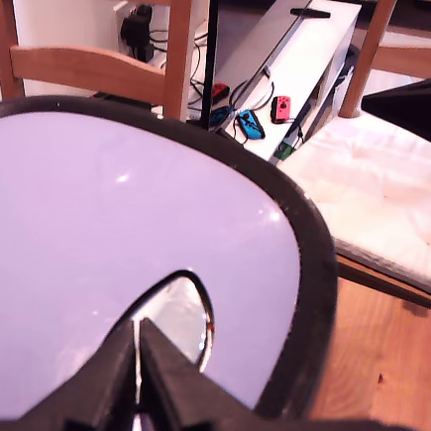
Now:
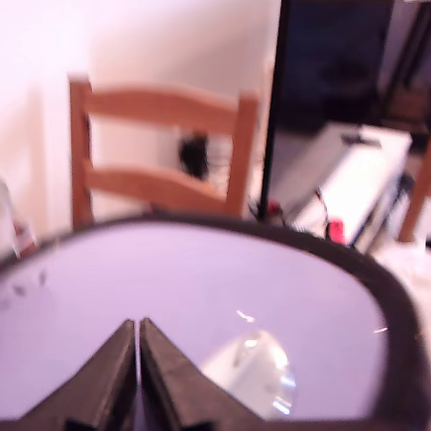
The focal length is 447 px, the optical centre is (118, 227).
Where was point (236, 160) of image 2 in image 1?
[175, 34]
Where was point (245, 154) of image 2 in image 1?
[184, 25]
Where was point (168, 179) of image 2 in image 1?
[105, 60]
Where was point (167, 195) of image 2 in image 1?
[105, 78]
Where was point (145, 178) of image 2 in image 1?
[79, 60]
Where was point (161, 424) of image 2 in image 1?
on the gripper
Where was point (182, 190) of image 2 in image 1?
[120, 72]
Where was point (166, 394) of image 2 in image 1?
on the gripper
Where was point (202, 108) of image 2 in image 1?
out of view
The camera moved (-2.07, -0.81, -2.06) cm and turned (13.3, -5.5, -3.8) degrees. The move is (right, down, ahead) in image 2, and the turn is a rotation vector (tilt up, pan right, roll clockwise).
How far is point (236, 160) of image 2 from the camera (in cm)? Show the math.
Same point in image 1: (175, 34)
Lens distortion: small
With the camera's turn undone = (175, 34) rotated by (-13.3, 5.5, 3.8) degrees = (223, 151)
Disparity in x = 223 − 236 = -13 px
Pixels from centre = 223 − 118 = 105 px
Depth = (focal length × move right − pixels from centre × move ahead) / disparity = (447 × (-2.07) − 105 × (-2.06)) / (-13) = (-925.29 − (-216.3)) / (-13) = -708.99 / (-13) = 54.5 cm
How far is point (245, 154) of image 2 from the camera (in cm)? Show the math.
Same point in image 1: (184, 25)
Lens distortion: small
With the camera's turn undone = (184, 25) rotated by (-13.3, 5.5, 3.8) degrees = (232, 143)
Disparity in x = 232 − 245 = -13 px
Pixels from centre = 232 − 118 = 114 px
Depth = (focal length × move right − pixels from centre × move ahead) / disparity = (447 × (-2.07) − 114 × (-2.06)) / (-13) = (-925.29 − (-234.84)) / (-13) = -690.45 / (-13) = 53.1 cm
